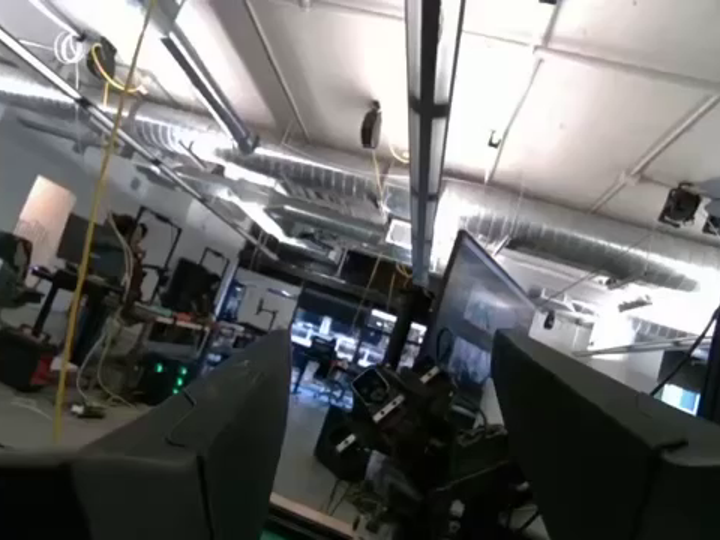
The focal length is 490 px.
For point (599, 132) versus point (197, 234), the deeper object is point (197, 234).
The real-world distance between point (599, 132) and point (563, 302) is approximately two hundred forty-three centimetres.
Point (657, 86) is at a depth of two hundred sixty-nine centimetres.
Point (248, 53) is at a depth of three hundred fifty-three centimetres.
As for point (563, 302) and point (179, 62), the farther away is point (563, 302).
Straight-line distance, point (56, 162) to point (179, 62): two hundred eighty-four centimetres.
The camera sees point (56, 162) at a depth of five hundred thirty-three centimetres.
